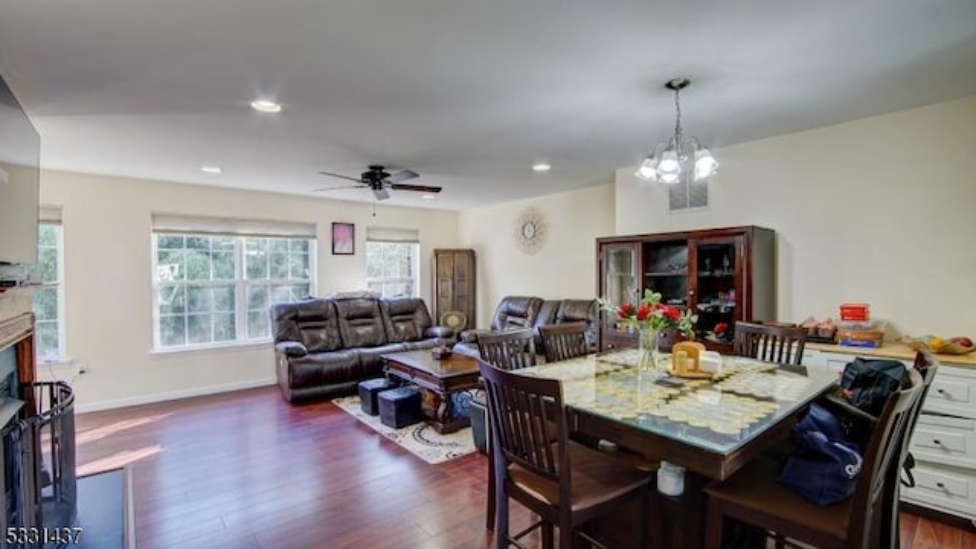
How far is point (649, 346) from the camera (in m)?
2.438
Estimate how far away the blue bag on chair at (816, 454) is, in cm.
155.9
